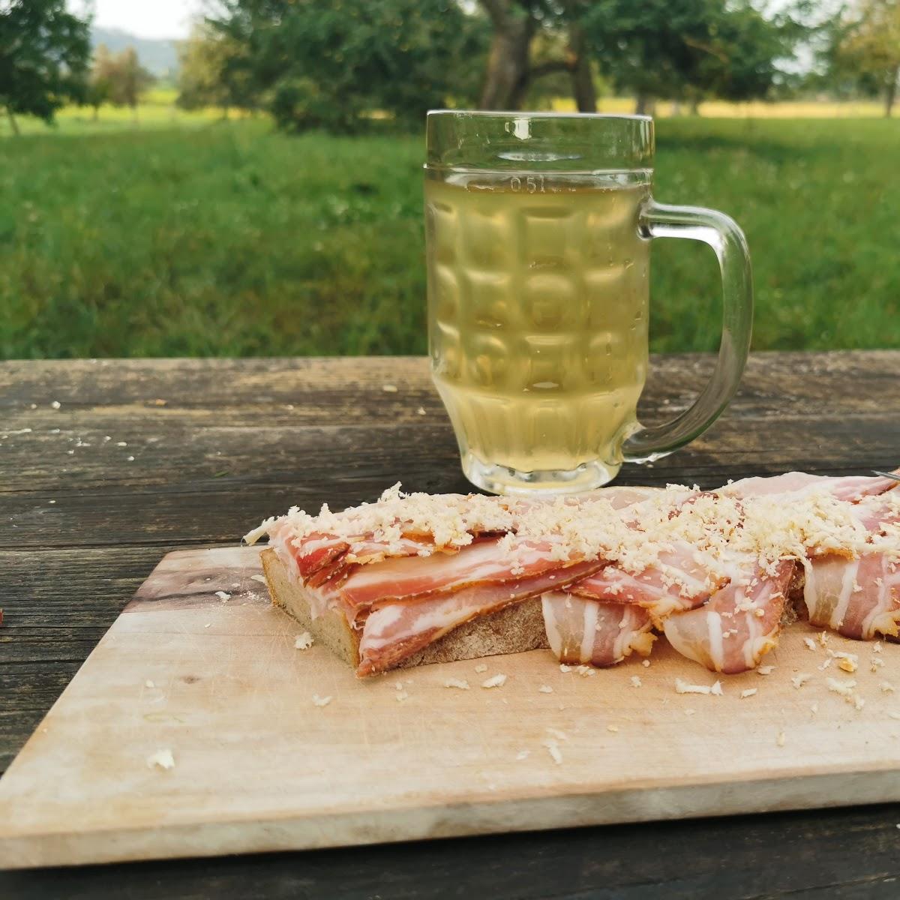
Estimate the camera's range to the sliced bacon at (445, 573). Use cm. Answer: Close to 52.0 centimeters.
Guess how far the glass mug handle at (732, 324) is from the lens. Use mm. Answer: Approximately 622 millimeters.
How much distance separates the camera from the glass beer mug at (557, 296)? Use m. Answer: I'd estimate 0.610 meters.
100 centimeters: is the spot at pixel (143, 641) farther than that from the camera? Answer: No
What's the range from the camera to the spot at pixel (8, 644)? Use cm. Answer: 52.8 centimeters, roughly.
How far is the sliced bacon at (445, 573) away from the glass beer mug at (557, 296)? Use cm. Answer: The distance is about 14.4 centimeters.
